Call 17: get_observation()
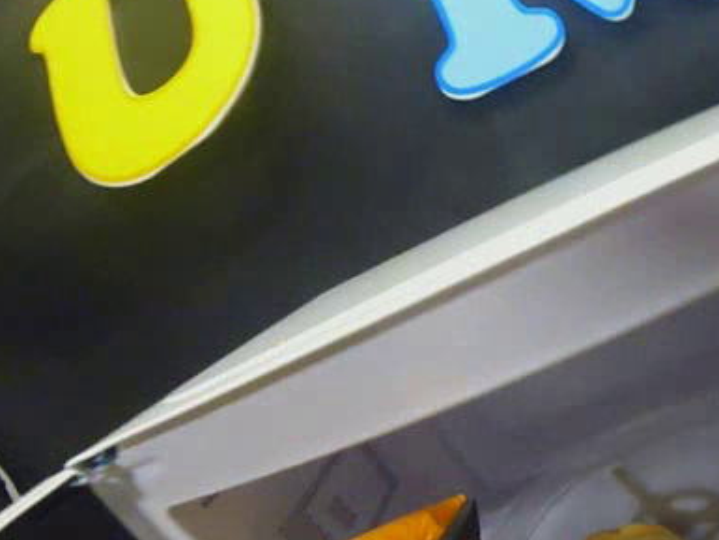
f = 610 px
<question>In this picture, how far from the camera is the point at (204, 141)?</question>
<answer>The camera is 558 millimetres from the point at (204, 141).</answer>
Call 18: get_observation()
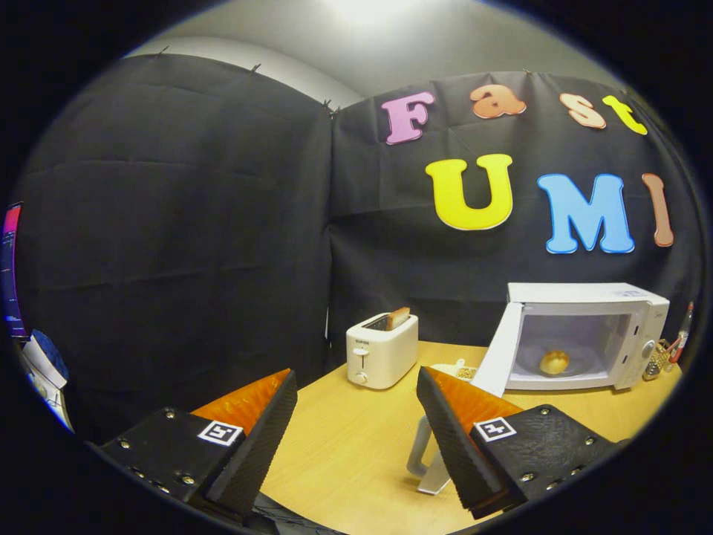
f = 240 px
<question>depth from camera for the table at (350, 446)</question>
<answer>The table at (350, 446) sits about 294 millimetres away.</answer>
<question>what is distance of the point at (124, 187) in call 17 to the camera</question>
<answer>Estimated at 592 millimetres.</answer>
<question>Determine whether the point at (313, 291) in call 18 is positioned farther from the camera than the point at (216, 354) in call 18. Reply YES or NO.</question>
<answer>YES</answer>
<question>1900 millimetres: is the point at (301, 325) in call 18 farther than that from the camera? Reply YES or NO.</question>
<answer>NO</answer>
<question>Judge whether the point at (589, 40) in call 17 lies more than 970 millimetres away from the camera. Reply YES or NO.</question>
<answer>NO</answer>
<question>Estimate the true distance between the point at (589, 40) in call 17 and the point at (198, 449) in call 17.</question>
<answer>Approximately 432 millimetres.</answer>
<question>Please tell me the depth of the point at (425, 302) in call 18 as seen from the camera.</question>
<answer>816 millimetres, roughly.</answer>
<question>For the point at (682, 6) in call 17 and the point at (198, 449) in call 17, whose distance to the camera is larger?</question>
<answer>The more distant is the point at (682, 6) in call 17.</answer>
